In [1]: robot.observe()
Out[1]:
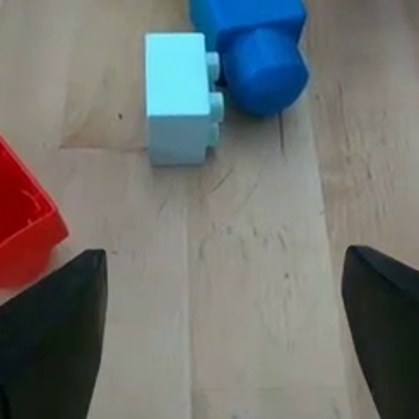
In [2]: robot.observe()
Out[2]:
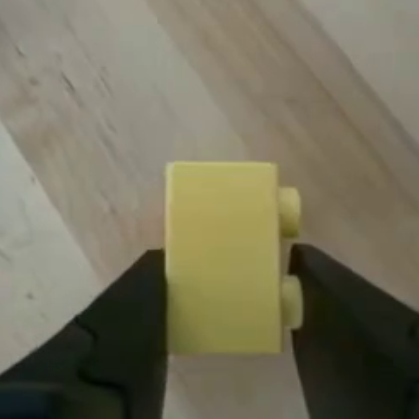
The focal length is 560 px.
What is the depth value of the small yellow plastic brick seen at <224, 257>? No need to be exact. 9 cm
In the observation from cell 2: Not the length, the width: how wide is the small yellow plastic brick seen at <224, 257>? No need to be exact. 2 cm
